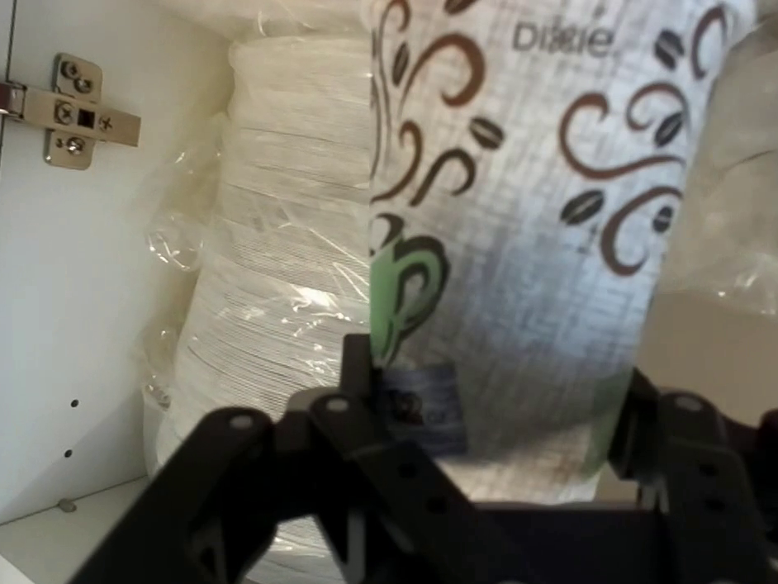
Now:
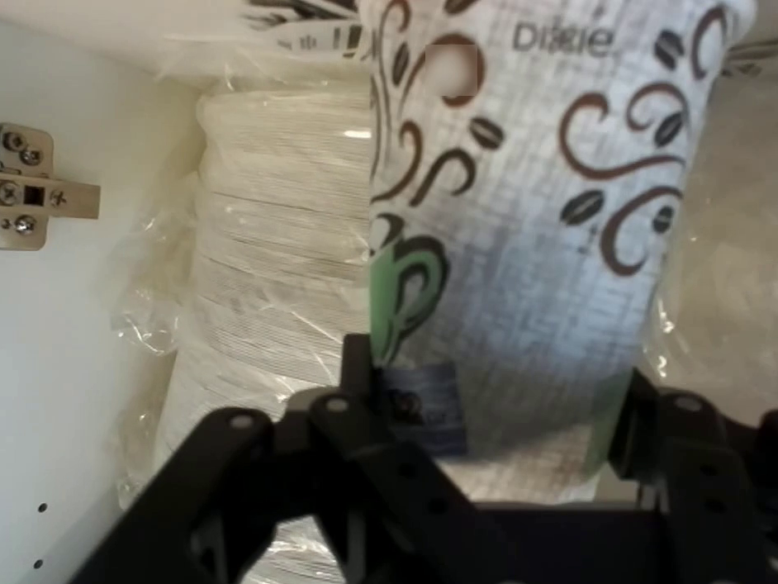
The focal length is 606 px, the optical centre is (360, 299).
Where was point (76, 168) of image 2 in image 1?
[120, 101]
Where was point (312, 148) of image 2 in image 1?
[332, 87]
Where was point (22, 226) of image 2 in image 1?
[73, 147]
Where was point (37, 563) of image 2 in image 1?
[67, 453]
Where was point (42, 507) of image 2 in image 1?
[74, 403]
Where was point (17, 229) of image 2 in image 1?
[68, 149]
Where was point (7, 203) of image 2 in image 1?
[64, 122]
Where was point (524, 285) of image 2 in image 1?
moved
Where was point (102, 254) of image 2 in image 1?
[138, 180]
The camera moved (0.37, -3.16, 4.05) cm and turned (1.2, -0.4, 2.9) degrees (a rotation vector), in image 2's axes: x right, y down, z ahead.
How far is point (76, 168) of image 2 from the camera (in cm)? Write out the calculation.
Match in image 1: (120, 101)
Lens distortion: small
Without the rotation = (120, 101) rotated by (-1.2, 0.4, -2.9) degrees = (117, 128)
Parallax in x = 117 − 76 = 41 px
Pixels from centre = 117 − 360 = -243 px
Depth = (focal length × move right − pixels from centre × move ahead) / parallax = (606 × 0.37 − (-243) × 4.05) / 41 = (224.22 − (-984.15)) / 41 = 1208.37 / 41 = 29.5 cm
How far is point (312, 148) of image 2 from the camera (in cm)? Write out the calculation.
Match in image 1: (332, 87)
Lens distortion: small
Without the rotation = (332, 87) rotated by (-1.2, 0.4, -2.9) degrees = (326, 103)
Parallax in y = 103 − 148 = -45 px
Pixels from centre = 103 − 299 = -196 px
Depth = (focal length × move down − pixels from centre × move ahead) / parallax = (606 × (-3.16) − (-196) × 4.05) / (-45) = (-1914.96 − (-793.8)) / (-45) = -1121.16 / (-45) = 24.9 cm
